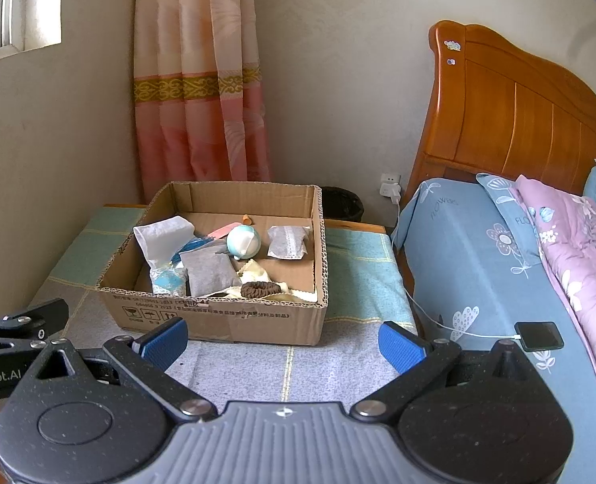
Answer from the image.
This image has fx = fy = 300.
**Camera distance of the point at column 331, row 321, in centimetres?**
About 36.2cm

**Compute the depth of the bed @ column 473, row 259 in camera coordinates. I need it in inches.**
About 26.9in

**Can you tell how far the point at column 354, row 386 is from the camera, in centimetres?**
About 29.5cm

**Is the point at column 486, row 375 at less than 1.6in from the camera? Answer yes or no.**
No

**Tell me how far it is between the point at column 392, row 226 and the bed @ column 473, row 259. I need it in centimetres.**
About 69.3cm

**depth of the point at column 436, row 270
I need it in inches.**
About 33.5in

